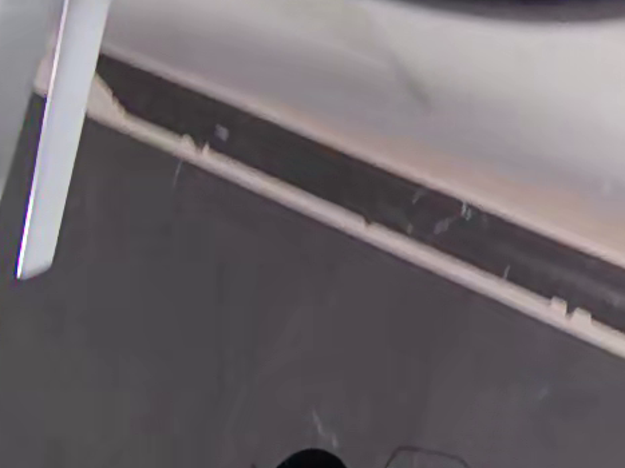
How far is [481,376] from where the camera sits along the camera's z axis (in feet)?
1.82

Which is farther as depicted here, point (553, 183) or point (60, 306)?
point (60, 306)

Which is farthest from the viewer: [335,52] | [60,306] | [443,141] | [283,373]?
[60,306]

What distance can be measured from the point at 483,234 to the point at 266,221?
183 millimetres

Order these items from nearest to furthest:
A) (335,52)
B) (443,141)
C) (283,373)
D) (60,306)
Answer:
(335,52) < (443,141) < (283,373) < (60,306)

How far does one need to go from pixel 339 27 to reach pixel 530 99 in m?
0.10

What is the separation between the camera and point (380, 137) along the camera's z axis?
0.56 meters

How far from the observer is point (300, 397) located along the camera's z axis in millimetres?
593

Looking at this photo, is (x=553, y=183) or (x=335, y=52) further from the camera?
(x=553, y=183)

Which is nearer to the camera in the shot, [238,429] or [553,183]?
[553,183]

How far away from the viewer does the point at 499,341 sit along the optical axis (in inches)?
21.84

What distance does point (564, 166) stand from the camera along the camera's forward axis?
1.452 feet

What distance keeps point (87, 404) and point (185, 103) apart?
0.926 ft

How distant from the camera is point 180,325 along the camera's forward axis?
25.13 inches

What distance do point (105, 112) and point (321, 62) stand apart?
0.33 m

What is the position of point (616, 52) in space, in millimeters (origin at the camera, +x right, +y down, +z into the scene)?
(111, -66, 262)

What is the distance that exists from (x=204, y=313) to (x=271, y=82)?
0.22 meters

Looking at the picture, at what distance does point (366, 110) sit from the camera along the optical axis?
0.49 metres

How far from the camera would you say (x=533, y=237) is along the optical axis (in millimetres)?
560

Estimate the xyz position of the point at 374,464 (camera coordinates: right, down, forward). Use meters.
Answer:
(0.049, 0.179, 0.565)

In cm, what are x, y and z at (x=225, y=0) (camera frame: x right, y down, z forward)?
(-4.5, -12.2, 38.5)

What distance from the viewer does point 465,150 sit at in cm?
49.0

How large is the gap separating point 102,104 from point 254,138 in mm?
162
